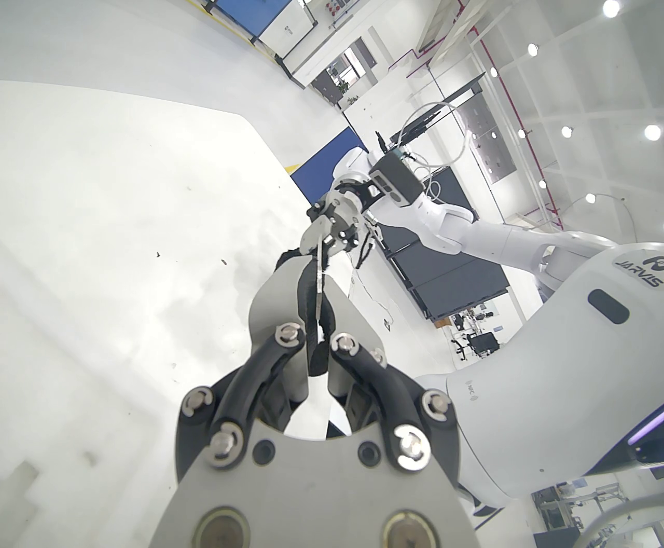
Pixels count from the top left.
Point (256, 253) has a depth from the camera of 45.4 cm.
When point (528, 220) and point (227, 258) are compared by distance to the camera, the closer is point (227, 258).
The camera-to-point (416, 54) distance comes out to 511.3 cm.
